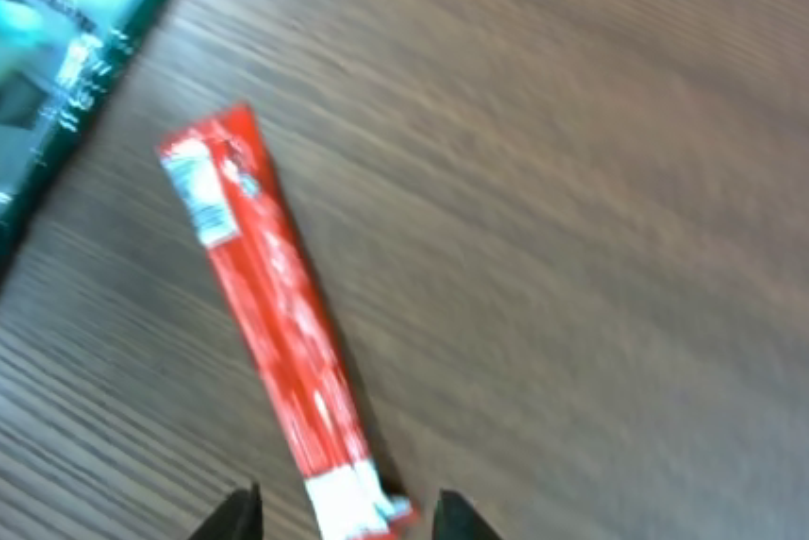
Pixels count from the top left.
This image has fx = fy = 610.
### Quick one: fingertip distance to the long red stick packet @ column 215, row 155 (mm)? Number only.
137

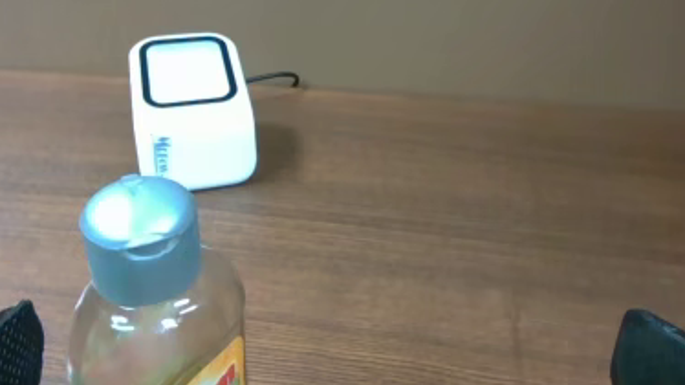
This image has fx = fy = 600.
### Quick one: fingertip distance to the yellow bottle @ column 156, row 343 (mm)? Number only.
86

